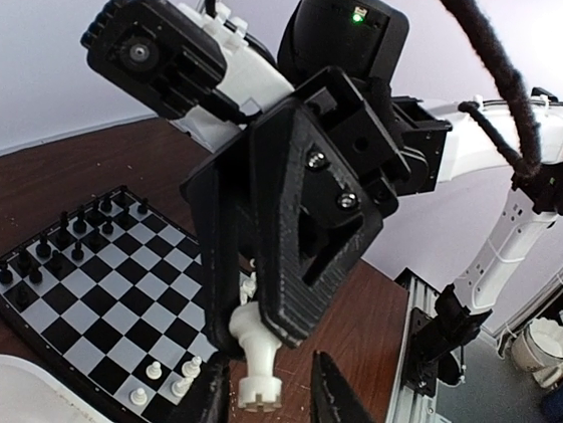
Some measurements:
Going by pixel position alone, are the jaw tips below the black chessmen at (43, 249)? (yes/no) Yes
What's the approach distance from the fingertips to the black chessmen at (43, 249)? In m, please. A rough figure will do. 0.21 m
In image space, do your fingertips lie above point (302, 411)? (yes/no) Yes
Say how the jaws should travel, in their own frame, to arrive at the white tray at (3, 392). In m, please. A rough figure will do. 0.23 m left, 0.15 m down and 0.04 m forward
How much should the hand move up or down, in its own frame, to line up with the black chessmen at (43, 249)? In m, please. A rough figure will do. 0.11 m down
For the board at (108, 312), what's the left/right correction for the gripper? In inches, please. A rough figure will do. 7 in left
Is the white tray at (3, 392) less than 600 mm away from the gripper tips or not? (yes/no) Yes
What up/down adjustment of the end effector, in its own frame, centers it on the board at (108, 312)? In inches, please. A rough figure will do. 7 in down
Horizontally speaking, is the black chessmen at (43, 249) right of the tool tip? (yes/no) No
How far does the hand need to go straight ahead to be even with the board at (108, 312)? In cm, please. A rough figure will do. 18 cm
